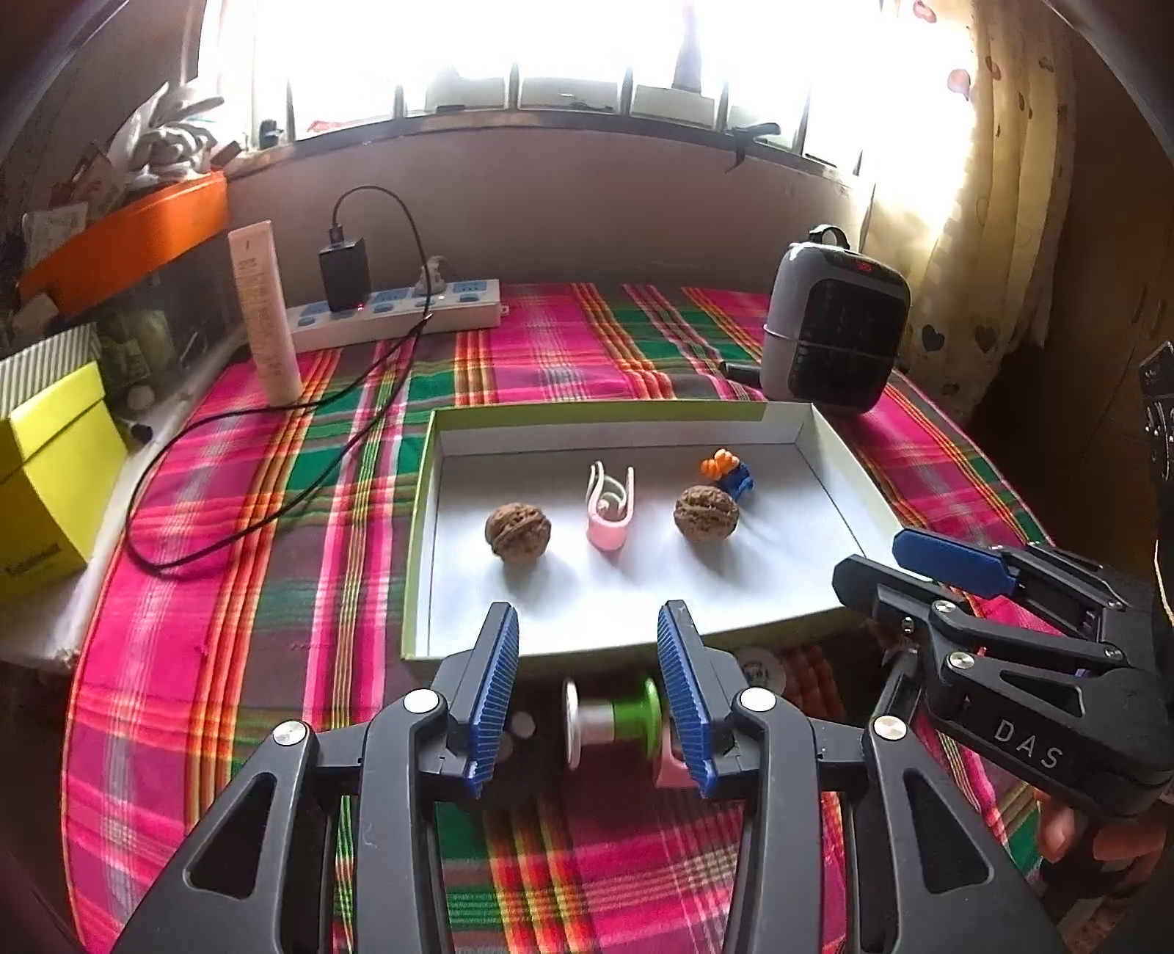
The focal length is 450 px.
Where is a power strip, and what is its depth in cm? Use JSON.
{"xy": [467, 306], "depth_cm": 37.4}
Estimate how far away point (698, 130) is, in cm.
43.3
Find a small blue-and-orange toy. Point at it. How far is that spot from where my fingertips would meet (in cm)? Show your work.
Where the fingertips would meet: pixel (586, 615), depth ≈ 13.1 cm
Small blue-and-orange toy: pixel (723, 468), depth ≈ 24.4 cm
Ahead = object depth - fingertip depth = 24.4 - 13.1 = 11.3 cm
Right of the fingertips ≈ 7.6 cm
Down from the fingertips ≈ -5.1 cm
Distance = sqrt(ahead^2 + right^2 + down^2) = sqrt(11.3^2 + 7.6^2 + (-5.1)^2) = 14.5 cm
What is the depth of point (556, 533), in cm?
22.5
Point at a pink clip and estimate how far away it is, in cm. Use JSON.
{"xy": [609, 501], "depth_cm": 22.7}
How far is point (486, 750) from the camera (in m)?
0.073
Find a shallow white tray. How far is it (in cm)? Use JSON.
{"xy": [813, 508], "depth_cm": 25.2}
